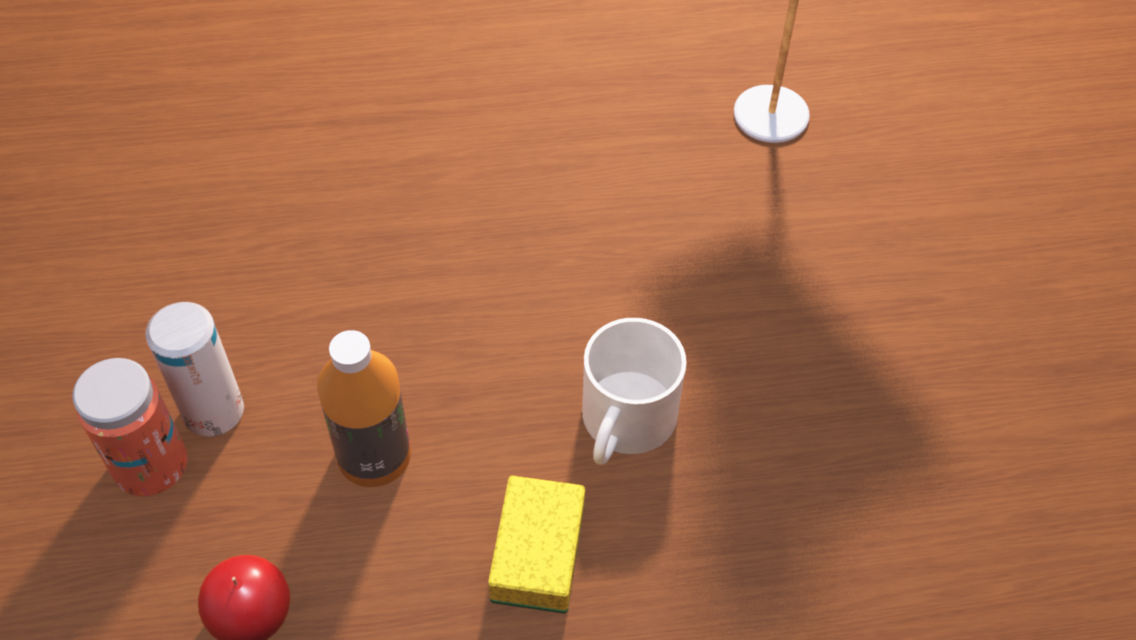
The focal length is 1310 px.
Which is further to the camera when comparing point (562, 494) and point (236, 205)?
point (236, 205)

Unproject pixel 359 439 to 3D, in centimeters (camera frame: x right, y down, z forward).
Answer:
(-16.6, 9.5, 103.9)

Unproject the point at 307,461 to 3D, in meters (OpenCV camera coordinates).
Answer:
(-0.223, 0.121, 1.119)

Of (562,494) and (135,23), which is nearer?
(562,494)

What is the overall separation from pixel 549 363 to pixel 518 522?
0.595 ft

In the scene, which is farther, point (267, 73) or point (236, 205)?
point (267, 73)

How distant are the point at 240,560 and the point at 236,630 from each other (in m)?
0.054

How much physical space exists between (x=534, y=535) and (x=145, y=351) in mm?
407

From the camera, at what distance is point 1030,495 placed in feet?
3.640

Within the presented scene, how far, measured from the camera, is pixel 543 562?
1.029 meters

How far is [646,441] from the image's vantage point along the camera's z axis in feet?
3.650

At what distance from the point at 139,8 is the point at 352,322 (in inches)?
19.57

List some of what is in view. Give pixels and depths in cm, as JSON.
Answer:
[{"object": "jar", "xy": [130, 426], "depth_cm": 101.2}, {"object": "can", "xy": [195, 368], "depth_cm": 104.2}]

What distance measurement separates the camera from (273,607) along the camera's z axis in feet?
3.255

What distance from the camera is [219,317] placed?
1203 millimetres

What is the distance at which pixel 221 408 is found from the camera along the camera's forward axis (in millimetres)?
1101

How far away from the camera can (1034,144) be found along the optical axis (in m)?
1.337

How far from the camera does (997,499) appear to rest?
3.630 feet
